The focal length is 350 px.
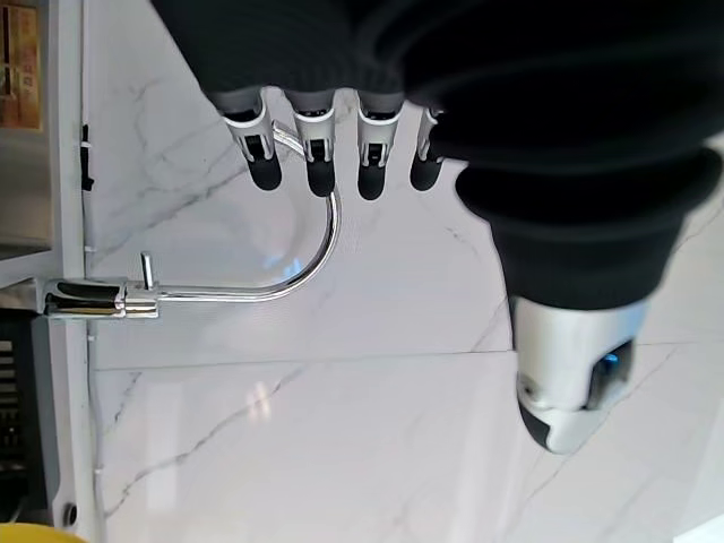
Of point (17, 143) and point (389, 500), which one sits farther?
point (389, 500)

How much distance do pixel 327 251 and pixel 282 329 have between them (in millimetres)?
159

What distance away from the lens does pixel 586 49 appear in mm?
69

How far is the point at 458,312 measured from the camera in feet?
2.29

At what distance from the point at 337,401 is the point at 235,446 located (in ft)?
0.58

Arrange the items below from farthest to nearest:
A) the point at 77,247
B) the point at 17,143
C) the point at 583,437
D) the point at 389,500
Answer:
the point at 389,500 → the point at 77,247 → the point at 17,143 → the point at 583,437

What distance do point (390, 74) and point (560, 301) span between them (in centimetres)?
6.6

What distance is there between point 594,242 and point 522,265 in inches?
0.66

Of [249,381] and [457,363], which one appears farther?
[457,363]

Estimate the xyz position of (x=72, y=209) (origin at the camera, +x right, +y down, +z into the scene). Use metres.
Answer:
(-0.337, -0.093, 0.404)

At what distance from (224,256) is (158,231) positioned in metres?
0.09

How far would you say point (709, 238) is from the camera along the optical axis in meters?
1.00

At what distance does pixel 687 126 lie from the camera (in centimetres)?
7.6

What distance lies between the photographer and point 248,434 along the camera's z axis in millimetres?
572

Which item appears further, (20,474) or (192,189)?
(192,189)

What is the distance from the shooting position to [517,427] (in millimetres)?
835

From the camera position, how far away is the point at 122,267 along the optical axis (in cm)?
45.8

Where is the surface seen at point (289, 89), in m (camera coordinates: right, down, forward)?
(-0.017, -0.043, 0.075)

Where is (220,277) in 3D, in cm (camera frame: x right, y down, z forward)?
(-21.3, -2.0, 50.9)

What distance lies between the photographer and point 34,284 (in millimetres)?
310

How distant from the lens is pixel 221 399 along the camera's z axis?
1.785 ft

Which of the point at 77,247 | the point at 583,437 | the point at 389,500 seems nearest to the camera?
the point at 583,437

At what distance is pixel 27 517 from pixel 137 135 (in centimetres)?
42.1
